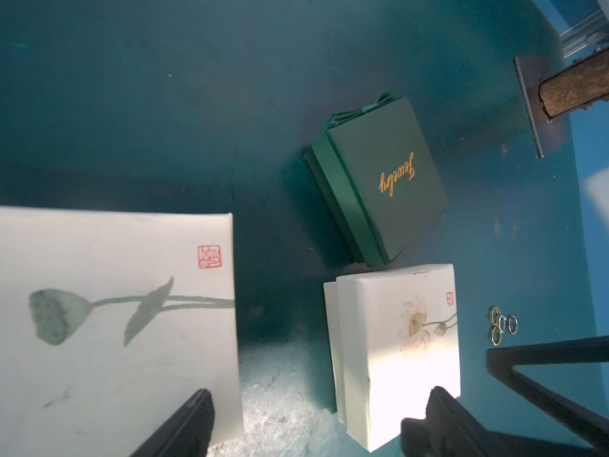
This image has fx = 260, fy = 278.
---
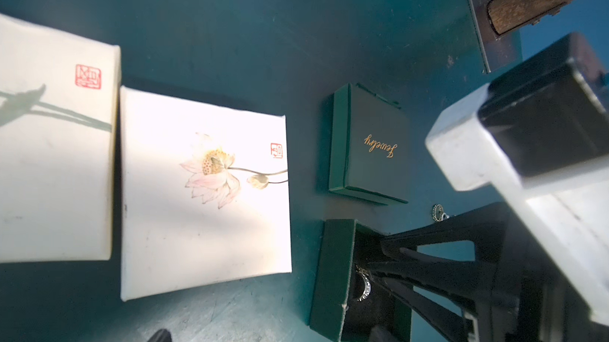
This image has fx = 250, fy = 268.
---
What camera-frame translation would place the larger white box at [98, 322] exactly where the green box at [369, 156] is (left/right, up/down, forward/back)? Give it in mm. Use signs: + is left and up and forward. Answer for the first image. (-102, 73, 72)
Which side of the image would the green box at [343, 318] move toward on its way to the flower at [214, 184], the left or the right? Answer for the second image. left
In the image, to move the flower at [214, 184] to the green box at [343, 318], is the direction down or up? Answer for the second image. down
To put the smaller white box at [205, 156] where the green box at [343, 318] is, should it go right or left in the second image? right
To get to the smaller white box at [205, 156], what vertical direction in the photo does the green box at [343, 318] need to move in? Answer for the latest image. up
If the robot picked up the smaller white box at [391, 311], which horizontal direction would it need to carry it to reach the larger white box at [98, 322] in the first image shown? left
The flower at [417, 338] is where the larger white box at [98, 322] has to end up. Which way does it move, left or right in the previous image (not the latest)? right
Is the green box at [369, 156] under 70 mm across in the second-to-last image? nope
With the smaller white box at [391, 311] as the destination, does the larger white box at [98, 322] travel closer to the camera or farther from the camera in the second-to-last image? farther
